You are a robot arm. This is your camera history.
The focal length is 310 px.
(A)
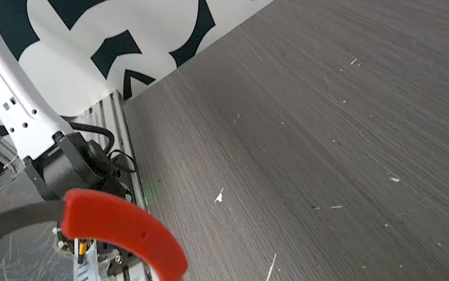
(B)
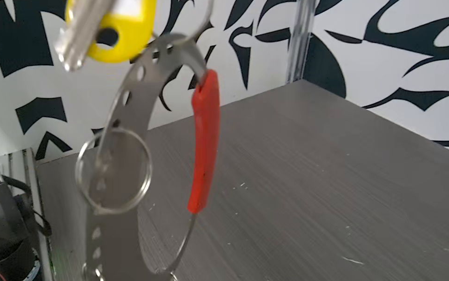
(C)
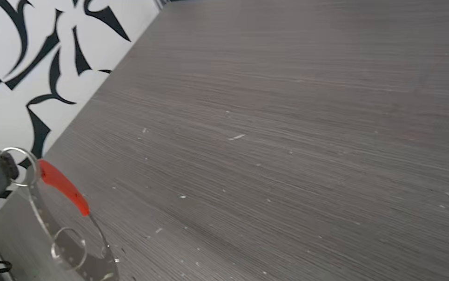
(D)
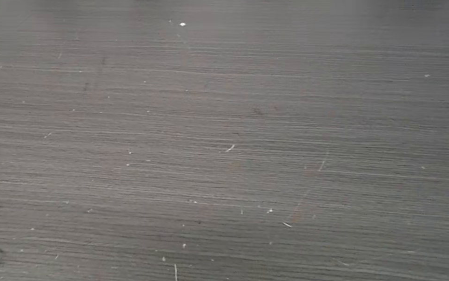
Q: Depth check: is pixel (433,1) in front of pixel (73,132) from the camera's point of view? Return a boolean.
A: False
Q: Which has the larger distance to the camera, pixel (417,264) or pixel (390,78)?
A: I think pixel (390,78).
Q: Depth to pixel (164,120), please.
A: Roughly 35.5 centimeters from the viewpoint.
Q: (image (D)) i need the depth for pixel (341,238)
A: It's about 30.9 centimeters away.
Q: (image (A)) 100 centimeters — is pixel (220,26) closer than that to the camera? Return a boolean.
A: True
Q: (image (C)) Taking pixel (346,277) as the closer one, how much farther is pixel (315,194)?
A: Depth difference is 6.0 centimeters.
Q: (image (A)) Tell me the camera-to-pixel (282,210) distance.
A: 37.1 centimeters, roughly.
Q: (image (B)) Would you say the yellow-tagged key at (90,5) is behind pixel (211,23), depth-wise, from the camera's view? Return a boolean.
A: False
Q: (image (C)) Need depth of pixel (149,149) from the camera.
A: It's about 54.2 centimeters away.
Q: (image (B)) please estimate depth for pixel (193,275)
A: It's roughly 42.0 centimeters from the lens.
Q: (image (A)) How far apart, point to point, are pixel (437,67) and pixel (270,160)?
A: That's roughly 20.1 centimeters.
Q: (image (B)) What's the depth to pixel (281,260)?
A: The camera is 45.5 centimeters from pixel (281,260).
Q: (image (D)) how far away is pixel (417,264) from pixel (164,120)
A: 25.9 centimeters
